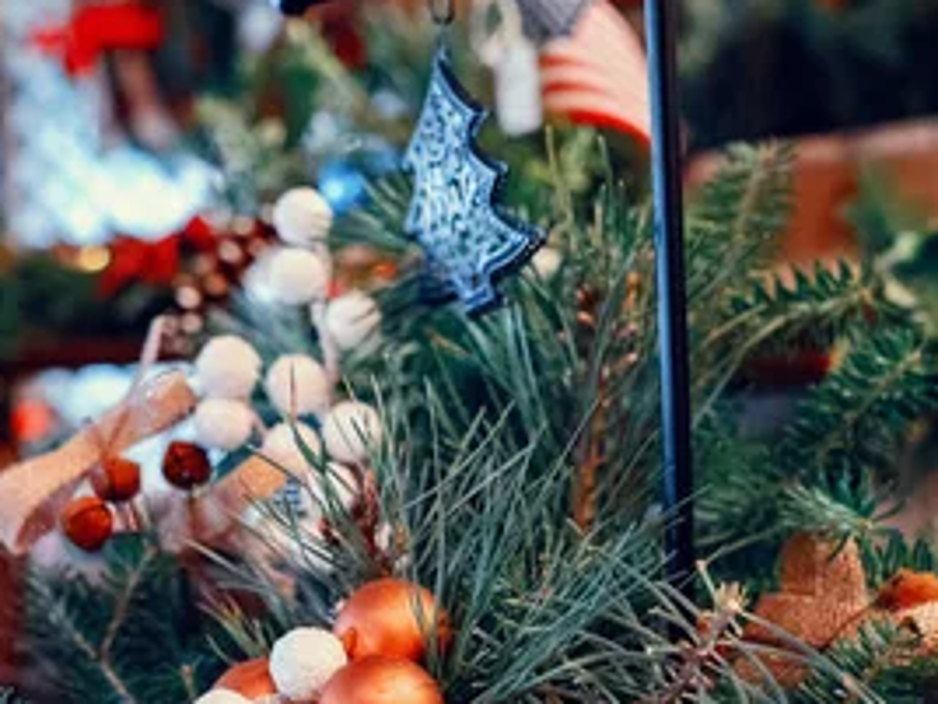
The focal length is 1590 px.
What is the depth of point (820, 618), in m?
0.49
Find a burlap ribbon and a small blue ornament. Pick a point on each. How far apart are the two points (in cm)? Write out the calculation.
Burlap ribbon: pixel (852, 604), depth ≈ 48.5 cm
Small blue ornament: pixel (460, 201), depth ≈ 52.2 cm
Offset across the image ≈ 17.6 cm
Depth offset = 52.2 − 48.5 = 3.7 cm
Total distance = √(offset across the image² + depth offset²) = √(17.6² + 3.7²) = 18.0 cm
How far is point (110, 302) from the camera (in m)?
1.05
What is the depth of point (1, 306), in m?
1.03
